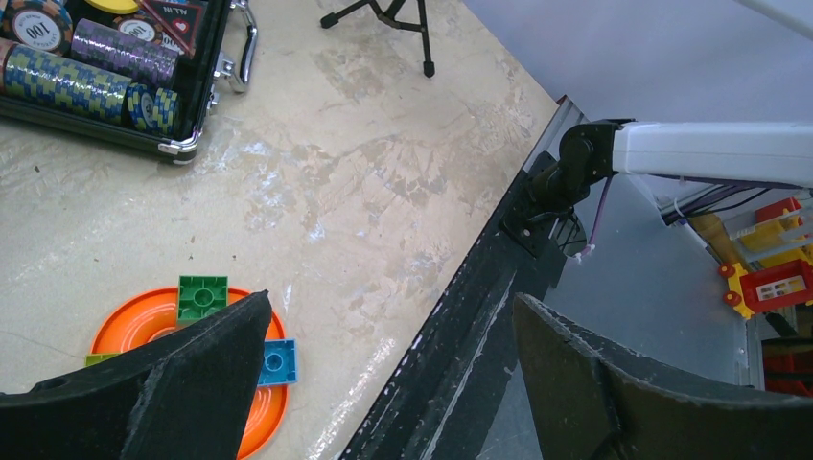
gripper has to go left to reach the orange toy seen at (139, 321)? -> Yes.
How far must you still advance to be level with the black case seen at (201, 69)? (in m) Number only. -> 0.268
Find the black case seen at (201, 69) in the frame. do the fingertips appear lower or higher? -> Lower.
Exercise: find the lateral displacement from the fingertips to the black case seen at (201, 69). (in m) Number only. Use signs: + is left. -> 0.178
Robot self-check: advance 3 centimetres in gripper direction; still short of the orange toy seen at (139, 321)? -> Yes.
